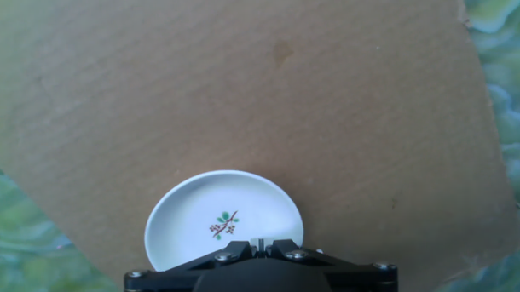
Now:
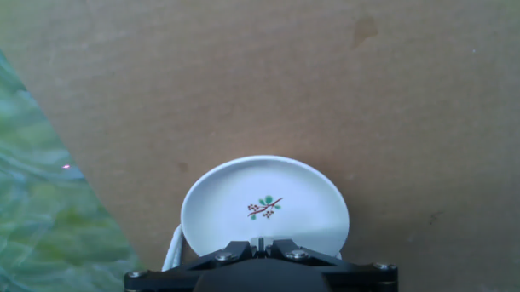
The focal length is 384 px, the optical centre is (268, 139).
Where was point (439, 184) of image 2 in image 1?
[388, 168]
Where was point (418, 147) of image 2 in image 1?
[359, 140]
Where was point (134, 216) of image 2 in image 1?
[125, 269]
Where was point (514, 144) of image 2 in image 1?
[439, 117]
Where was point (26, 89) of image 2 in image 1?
[3, 173]
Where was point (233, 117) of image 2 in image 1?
[192, 153]
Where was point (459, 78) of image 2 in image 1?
[372, 73]
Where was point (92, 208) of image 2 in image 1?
[84, 271]
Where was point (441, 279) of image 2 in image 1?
[423, 258]
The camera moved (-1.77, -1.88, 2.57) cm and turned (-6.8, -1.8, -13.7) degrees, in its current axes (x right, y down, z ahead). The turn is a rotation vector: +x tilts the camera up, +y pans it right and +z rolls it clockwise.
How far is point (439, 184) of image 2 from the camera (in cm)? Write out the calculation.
Same point in image 1: (388, 168)
Lens distortion: small
Corrected for the turn = (388, 168) rotated by (6.8, 1.8, 13.7) degrees = (396, 152)
Shift in x = 396 − 439 = -43 px
Pixels from centre = 396 − 268 = 128 px
Depth = (focal length × move right − pixels from centre × move ahead) ÷ shift = (384 × (-1.77) − 128 × 2.57) ÷ (-43) = (-679.68 − 328.96) ÷ (-43) = -1008.64 ÷ (-43) = 23.5 cm
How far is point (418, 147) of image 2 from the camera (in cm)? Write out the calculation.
Same point in image 1: (359, 140)
Lens distortion: small
Corrected for the turn = (359, 140) rotated by (6.8, 1.8, 13.7) degrees = (375, 118)
Shift in x = 375 − 418 = -43 px
Pixels from centre = 375 − 268 = 107 px
Depth = (focal length × move right − pixels from centre × move ahead) ÷ shift = (384 × (-1.77) − 107 × 2.57) ÷ (-43) = (-679.68 − 274.99) ÷ (-43) = -954.67 ÷ (-43) = 22.2 cm
